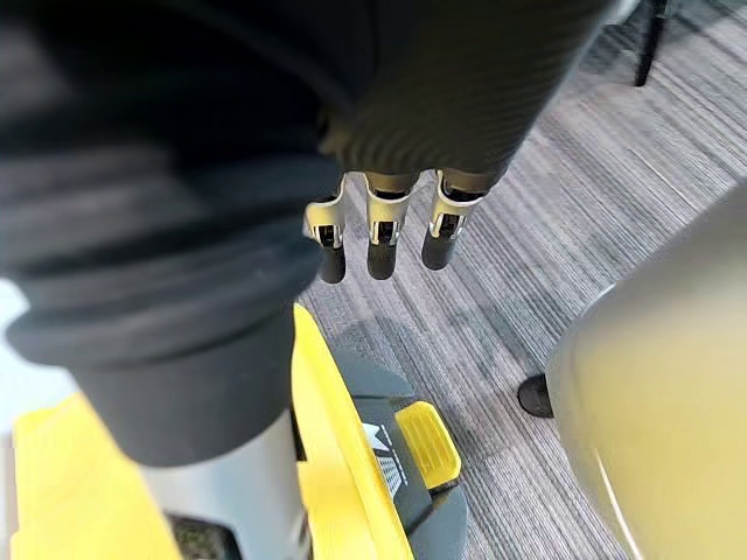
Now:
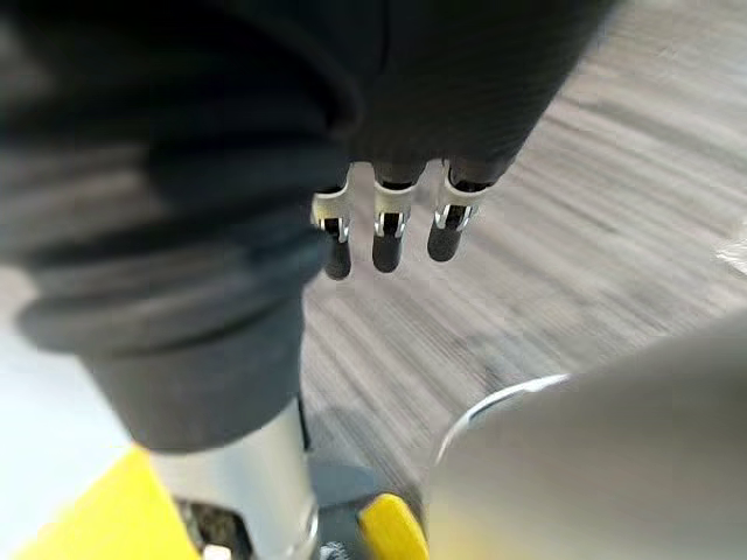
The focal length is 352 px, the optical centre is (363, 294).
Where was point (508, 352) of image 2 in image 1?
[585, 294]
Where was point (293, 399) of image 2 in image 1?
on the gripper
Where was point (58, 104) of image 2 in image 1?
on the gripper
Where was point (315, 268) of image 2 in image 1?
on the gripper
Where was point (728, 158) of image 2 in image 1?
out of view
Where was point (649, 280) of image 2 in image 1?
out of view
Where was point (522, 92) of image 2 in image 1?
on the gripper
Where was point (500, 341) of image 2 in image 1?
[579, 280]
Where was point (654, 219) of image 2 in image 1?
out of view
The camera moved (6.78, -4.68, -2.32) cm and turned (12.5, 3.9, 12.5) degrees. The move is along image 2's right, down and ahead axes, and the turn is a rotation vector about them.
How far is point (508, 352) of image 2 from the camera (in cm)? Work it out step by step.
Match in image 1: (585, 294)
Lens distortion: small
With the camera's turn undone = (585, 294) rotated by (-12.5, -3.9, -12.5) degrees = (558, 325)
Parallax in x = 558 − 508 = 50 px
Pixels from centre = 558 − 363 = 195 px
Depth = (focal length × move right − pixels from centre × move ahead) / parallax = (352 × 6.78 − 195 × (-2.32)) / 50 = (2386.56 − (-452.4)) / 50 = 2838.96 / 50 = 56.8 cm
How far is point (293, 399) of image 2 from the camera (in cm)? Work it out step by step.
Match in image 1: it moves with the camera, so can't triangulate
Estimated depth ≈ 6.6 cm
